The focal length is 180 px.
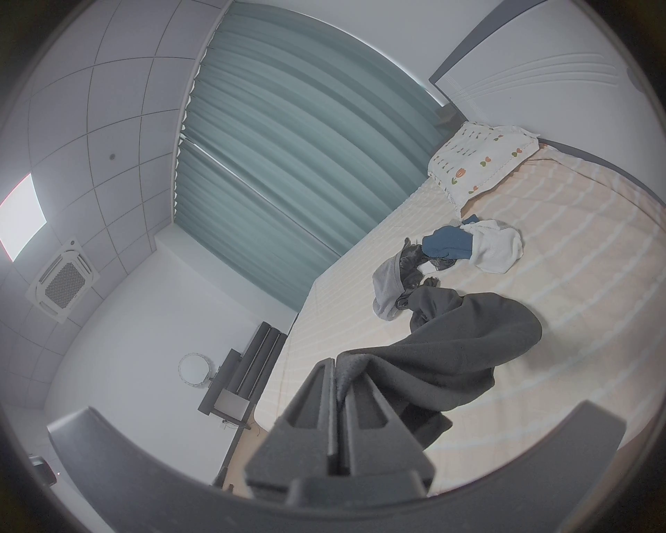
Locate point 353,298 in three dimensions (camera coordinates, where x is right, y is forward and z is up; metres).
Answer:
(0.115, 0.960, -0.173)

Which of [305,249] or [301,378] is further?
[305,249]

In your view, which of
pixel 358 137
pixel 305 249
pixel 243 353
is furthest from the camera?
pixel 243 353

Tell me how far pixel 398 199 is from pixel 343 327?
124.0cm

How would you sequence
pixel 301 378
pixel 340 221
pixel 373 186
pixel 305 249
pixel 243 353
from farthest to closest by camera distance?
pixel 243 353 → pixel 305 249 → pixel 340 221 → pixel 373 186 → pixel 301 378

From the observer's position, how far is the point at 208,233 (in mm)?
2484

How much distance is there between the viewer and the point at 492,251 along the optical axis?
338 mm

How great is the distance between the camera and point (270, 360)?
251.6 cm

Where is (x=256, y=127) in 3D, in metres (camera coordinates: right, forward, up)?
(-0.717, 1.356, 1.316)

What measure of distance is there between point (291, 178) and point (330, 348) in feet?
5.084

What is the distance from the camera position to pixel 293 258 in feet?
7.607

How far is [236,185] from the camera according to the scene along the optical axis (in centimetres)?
181.1

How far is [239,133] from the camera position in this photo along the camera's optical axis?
1.409 m

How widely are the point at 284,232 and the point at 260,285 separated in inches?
52.08

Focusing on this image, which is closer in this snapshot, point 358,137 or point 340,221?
point 358,137

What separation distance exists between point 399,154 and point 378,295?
126.0cm

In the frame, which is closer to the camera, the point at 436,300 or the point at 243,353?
the point at 436,300

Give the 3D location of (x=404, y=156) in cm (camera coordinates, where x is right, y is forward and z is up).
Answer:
(59.4, 126.6, 90.1)

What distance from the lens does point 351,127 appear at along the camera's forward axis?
1.227 meters

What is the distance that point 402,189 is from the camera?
4.748 feet

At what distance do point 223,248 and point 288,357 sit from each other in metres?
2.242

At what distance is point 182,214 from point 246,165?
1775 millimetres

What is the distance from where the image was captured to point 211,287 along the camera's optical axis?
2.588 metres
